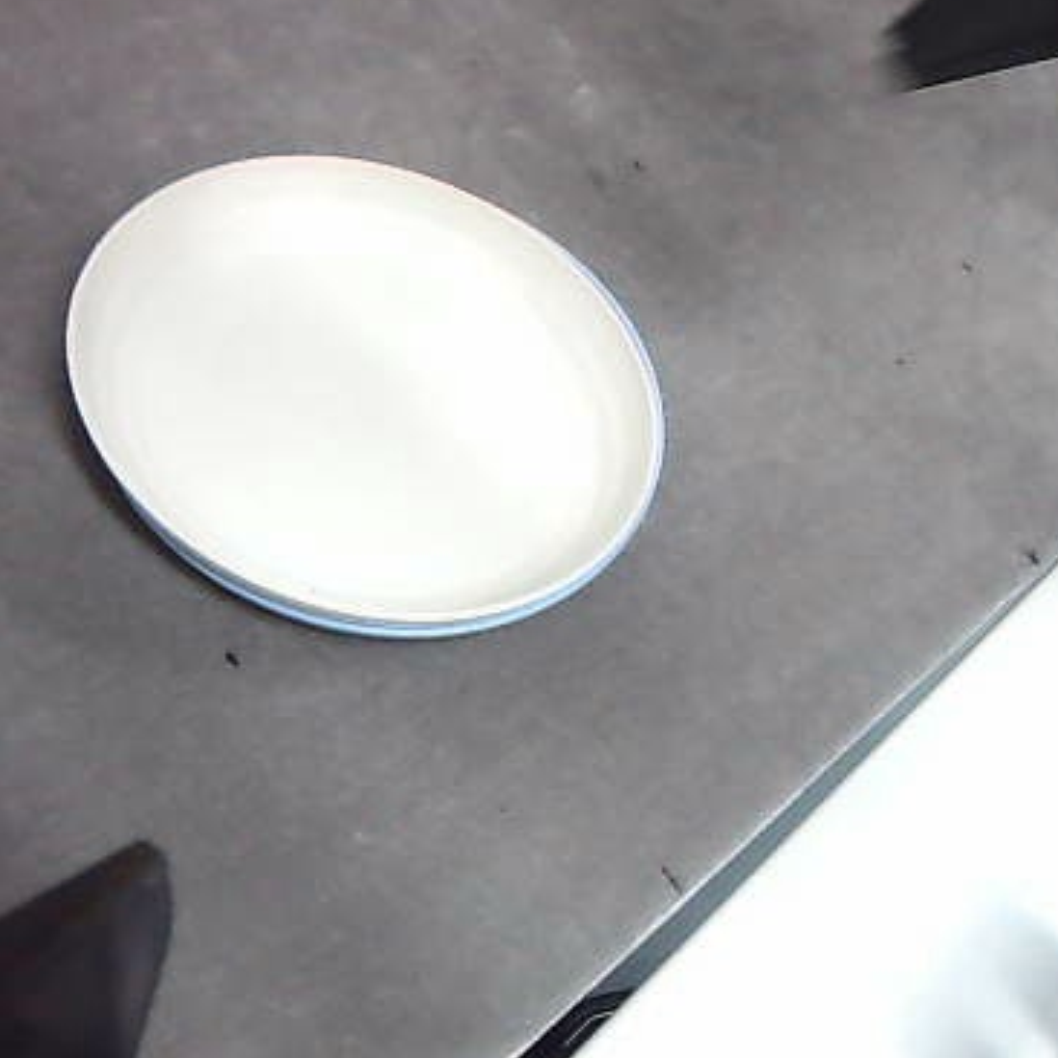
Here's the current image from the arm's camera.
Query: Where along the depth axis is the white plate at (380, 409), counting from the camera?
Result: 484 mm
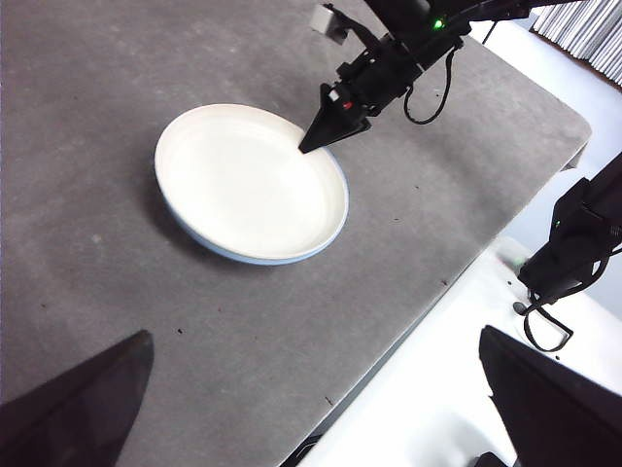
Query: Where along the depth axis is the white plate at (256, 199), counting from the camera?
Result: 513 mm
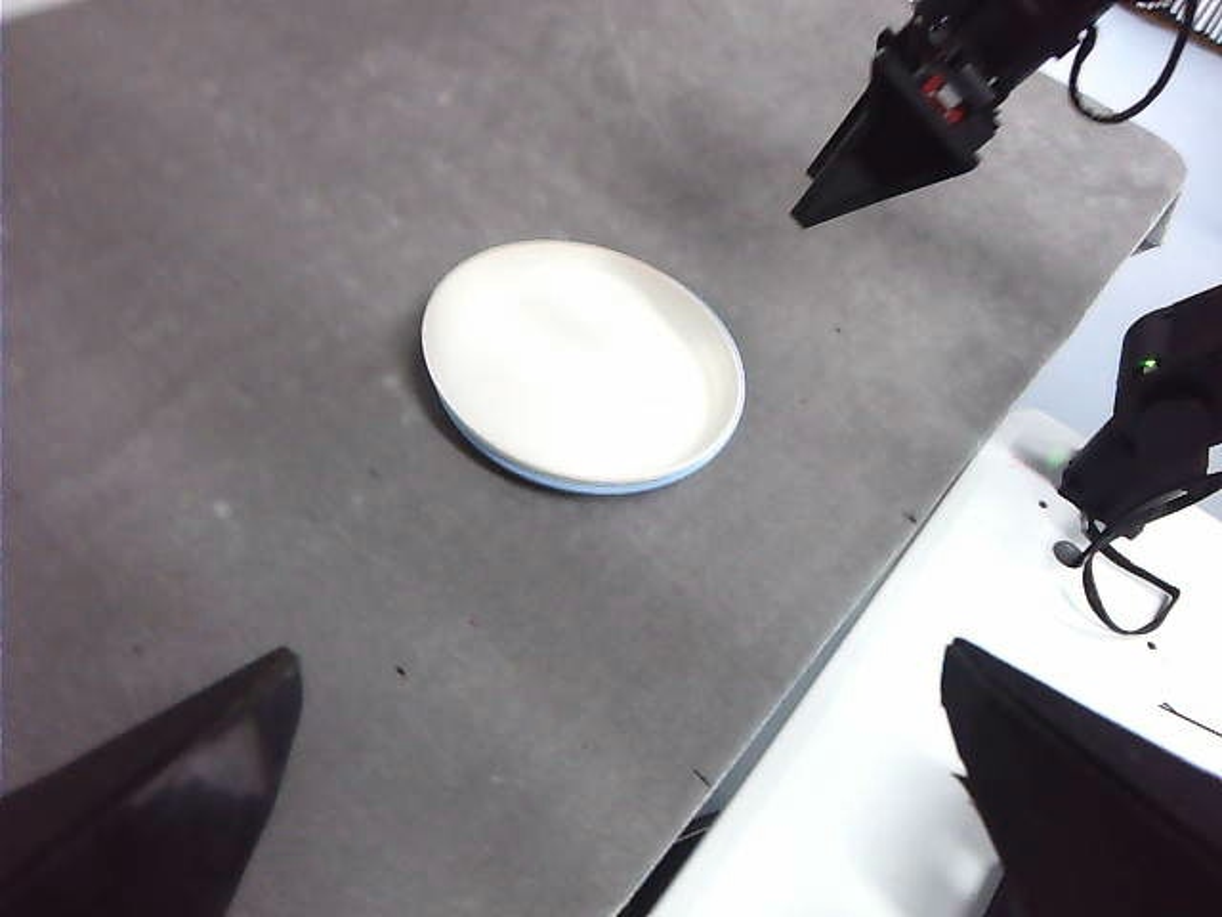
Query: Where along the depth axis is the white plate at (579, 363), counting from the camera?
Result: 564 mm
